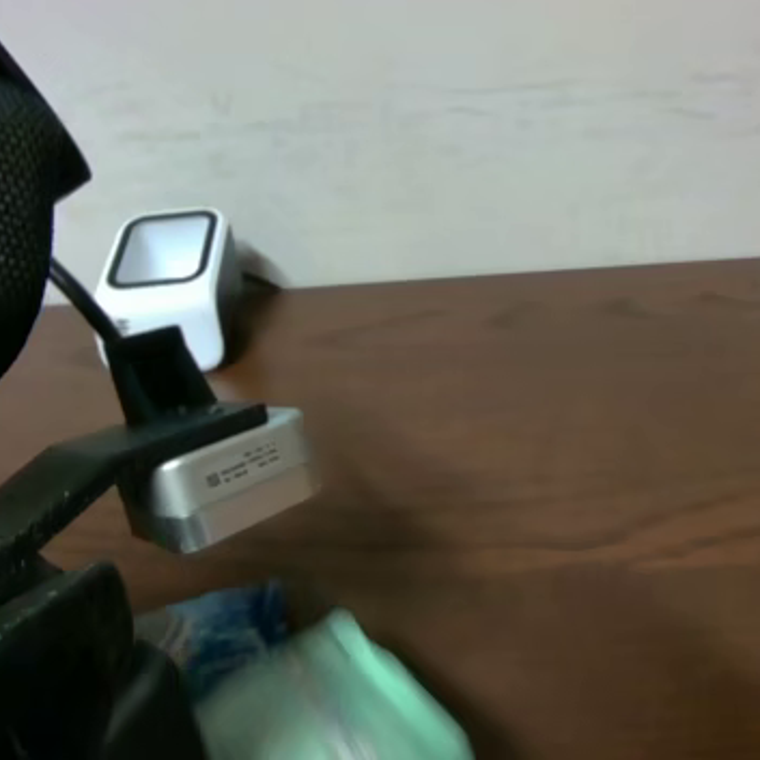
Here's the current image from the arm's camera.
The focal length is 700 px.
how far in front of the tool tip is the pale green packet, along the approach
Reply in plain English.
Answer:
In the pointing direction, the distance still to close between the jaws and the pale green packet is 3.9 inches.
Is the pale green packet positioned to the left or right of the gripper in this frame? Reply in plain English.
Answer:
Compared with the jaws, the pale green packet is off to the left.
